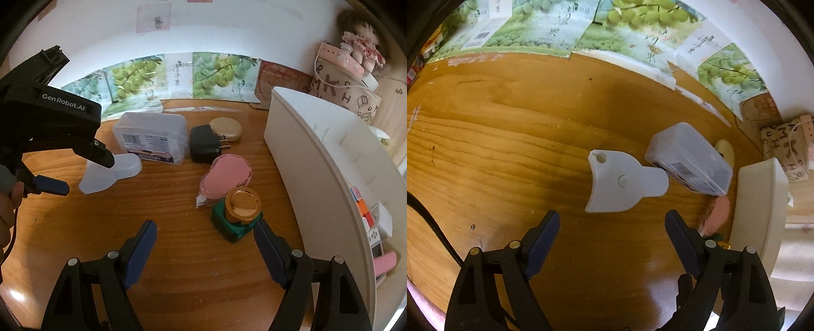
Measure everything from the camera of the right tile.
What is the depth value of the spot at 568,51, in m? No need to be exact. Close to 0.15m.
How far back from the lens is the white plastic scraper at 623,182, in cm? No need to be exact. Approximately 13cm.
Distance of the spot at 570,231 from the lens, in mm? 135mm or so.
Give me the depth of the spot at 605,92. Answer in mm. Somewhere near 159mm.
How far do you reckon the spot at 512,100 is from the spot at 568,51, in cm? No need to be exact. I'd say 9cm.
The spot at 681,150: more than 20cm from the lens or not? nope
